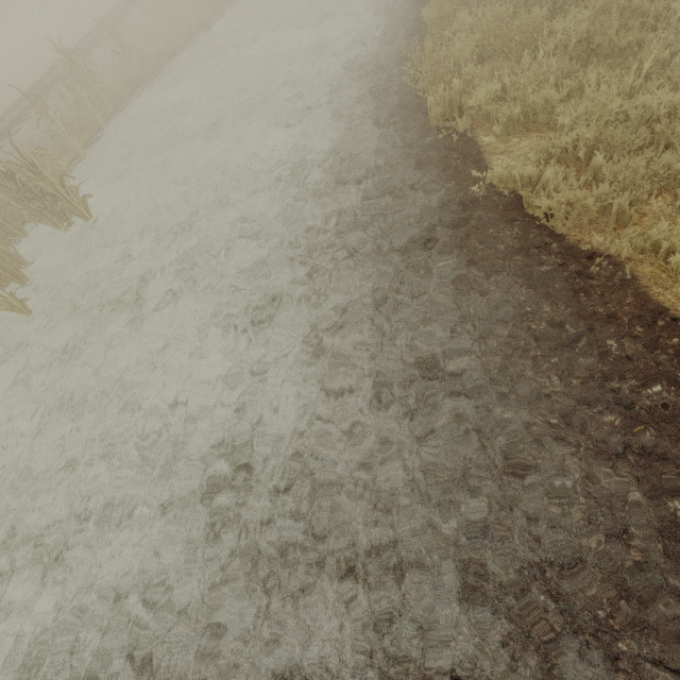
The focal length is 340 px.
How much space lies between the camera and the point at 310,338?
410 cm

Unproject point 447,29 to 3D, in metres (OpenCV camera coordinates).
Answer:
(2.00, -5.76, 6.30)

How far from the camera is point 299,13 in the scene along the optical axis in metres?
10.9

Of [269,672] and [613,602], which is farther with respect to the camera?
[269,672]

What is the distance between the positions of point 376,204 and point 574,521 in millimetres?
4213

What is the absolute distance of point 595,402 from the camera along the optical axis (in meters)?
2.75

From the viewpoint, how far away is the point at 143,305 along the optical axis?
564 centimetres

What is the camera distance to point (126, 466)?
4090 millimetres

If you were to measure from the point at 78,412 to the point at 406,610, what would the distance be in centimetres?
495

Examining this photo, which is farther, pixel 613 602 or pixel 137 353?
pixel 137 353

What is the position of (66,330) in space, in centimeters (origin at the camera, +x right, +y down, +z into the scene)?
(-488, -16, 607)

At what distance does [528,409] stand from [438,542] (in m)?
1.32

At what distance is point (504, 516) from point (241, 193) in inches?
250

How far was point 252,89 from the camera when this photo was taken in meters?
8.93

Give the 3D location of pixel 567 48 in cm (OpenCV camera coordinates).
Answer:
(311, -398, 464)

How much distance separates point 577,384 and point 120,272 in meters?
7.31

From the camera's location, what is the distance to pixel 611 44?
4.54m

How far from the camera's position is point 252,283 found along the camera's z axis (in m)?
4.98

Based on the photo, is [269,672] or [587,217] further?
[587,217]

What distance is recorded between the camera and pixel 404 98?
6.01 m

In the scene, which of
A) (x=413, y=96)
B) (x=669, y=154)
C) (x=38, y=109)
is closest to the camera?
(x=669, y=154)

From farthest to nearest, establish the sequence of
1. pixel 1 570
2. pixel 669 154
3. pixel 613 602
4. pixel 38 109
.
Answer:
pixel 38 109, pixel 1 570, pixel 669 154, pixel 613 602

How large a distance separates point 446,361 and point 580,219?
212 cm
